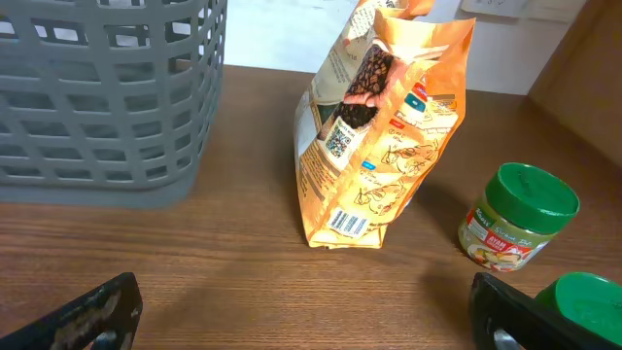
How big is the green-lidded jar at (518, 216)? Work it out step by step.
True size ≈ 10.1 cm
Endpoints: (483, 264), (550, 174)
Size in the image = √((550 − 483)² + (264 − 174)²) = 112 px
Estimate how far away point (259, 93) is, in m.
0.51
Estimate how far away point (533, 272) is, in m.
0.30
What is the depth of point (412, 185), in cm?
26.1
